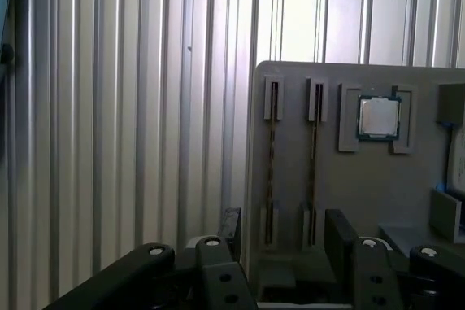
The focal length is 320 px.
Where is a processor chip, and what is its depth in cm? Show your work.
Location: (378, 116)
Endpoints: (378, 139), (379, 96)
Span in the image = sqrt((379 - 378)**2 + (139 - 96)**2) = 43 px
True span ~ 3.6 cm
Distance = focal length * true span / span in the image = 320 * 3.6 / 43 = 26.8 cm
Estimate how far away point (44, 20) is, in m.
0.284
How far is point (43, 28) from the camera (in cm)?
28.5
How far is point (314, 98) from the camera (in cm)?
26.5
